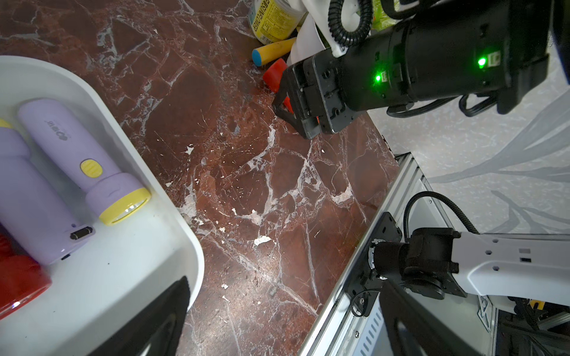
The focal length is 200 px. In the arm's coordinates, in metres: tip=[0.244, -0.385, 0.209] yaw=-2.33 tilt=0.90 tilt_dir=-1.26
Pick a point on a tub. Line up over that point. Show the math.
Tub: at (198, 262)
Where the gripper would land: (204, 258)
Offset right in the image: about -0.018 m
Offset up in the image: about 0.002 m
Image right, in the arm's axes = (cos(yaw), sin(yaw)) = (cos(-2.33), sin(-2.33)) = (-0.688, -0.725)
Image up, in the arm's axes = (-sin(yaw), cos(yaw)) = (0.725, -0.688)
Move = offset right * image right + offset up * image up = -0.018 * (-0.688, -0.725) + 0.002 * (0.725, -0.688) = (0.014, 0.012) m
New position = tip + move = (0.244, -0.385) + (0.014, 0.012) = (0.258, -0.373) m
Length of the move = sqrt(0.014^2 + 0.012^2) = 0.018 m
Lined up to begin with (within 0.02 m)? 0.018 < 0.02, so yes
